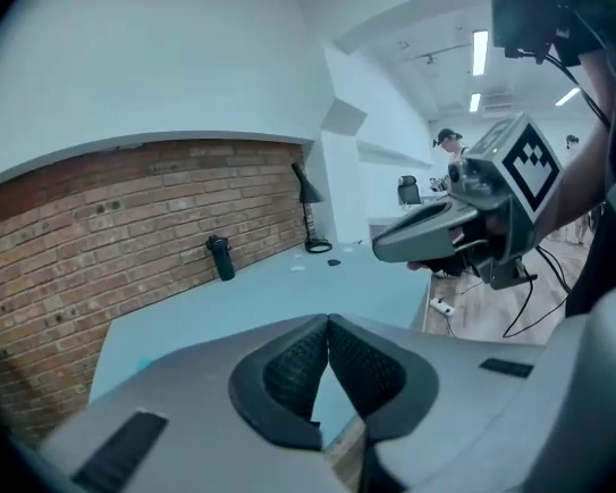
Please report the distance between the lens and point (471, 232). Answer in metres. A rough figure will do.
It's roughly 0.11 m from the lens.
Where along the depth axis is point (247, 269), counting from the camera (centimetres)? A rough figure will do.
86 cm or so.
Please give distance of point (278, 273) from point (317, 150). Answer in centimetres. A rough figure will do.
It comes to 78 cm.
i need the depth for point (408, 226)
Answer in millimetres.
Roughly 142 mm from the viewpoint.
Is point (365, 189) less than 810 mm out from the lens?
no
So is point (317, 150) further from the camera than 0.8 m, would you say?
yes
